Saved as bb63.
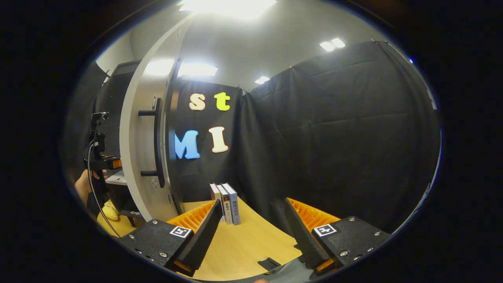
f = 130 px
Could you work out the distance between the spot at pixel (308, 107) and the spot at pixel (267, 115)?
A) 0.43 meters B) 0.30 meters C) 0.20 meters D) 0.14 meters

A

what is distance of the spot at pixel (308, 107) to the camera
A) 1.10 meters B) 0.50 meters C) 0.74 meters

C

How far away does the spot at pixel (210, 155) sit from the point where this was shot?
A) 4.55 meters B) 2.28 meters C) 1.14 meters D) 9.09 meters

C

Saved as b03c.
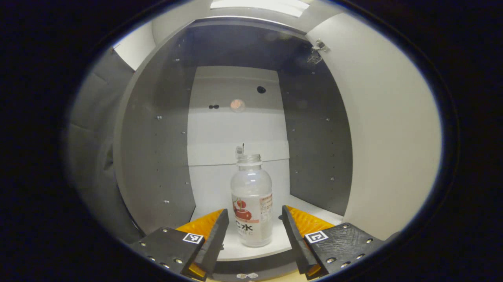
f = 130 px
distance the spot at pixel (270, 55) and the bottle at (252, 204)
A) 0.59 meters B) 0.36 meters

A

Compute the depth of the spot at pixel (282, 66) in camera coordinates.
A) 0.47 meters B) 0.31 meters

A

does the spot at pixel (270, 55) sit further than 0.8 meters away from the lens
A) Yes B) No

B

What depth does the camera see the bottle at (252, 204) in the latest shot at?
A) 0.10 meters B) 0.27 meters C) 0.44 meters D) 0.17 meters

D

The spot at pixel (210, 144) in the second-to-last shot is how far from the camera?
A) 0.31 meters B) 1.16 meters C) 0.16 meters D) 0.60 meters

B

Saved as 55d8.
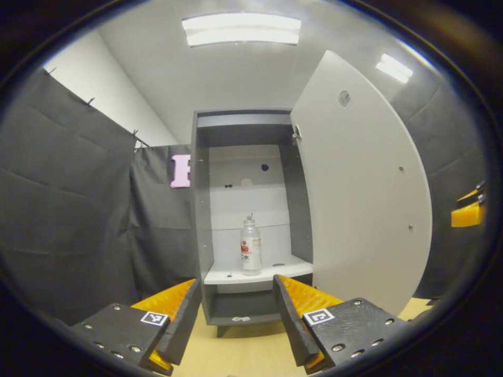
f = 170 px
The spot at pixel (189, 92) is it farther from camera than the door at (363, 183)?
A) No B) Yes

B

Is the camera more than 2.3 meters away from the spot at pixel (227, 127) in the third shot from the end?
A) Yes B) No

B

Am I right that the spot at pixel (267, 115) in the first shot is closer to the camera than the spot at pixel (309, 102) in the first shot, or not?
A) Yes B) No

B

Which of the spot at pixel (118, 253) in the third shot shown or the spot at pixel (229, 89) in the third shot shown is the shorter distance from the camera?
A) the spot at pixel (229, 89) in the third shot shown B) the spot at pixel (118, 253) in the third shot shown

B

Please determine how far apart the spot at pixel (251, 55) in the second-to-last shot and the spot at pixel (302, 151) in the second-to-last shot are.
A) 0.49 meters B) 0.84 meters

A

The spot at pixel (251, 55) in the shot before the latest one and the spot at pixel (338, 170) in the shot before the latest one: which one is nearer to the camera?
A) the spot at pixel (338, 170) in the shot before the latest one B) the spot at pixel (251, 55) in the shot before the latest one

A

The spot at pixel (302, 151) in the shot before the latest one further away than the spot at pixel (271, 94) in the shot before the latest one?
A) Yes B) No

B

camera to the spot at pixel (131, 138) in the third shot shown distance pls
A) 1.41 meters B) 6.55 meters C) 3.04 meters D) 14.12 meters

A

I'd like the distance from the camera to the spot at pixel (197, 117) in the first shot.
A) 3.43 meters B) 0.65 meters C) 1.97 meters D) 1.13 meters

D

